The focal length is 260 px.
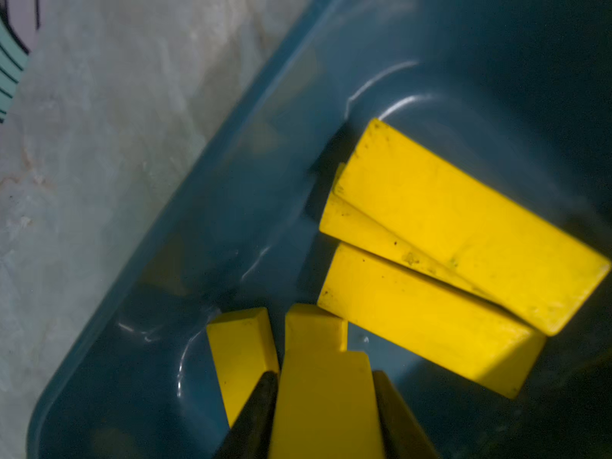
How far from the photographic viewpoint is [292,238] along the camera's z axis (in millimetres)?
133

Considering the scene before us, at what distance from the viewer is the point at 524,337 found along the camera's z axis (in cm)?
9.8

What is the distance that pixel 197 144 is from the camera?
146mm

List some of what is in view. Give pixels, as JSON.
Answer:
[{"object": "dark teal plastic tray", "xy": [197, 190]}, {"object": "short yellow block", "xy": [326, 414]}]

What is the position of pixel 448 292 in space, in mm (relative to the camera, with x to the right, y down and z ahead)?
(60, 25, 103)

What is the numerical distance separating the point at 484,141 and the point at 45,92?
247mm

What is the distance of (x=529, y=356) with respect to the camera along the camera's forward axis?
9.9cm

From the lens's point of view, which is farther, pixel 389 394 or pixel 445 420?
pixel 445 420

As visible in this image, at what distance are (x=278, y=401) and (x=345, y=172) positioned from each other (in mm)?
73

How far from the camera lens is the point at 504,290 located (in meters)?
0.09

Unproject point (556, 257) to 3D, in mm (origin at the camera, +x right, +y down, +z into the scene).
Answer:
(86, 9, 82)

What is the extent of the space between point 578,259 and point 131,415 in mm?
202

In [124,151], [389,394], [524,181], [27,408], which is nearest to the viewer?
[389,394]

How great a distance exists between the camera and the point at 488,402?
0.12 m

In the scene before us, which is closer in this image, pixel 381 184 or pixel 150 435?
pixel 381 184

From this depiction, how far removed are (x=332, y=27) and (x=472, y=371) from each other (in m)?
0.13

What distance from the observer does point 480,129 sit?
0.10 metres

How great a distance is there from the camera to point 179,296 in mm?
112
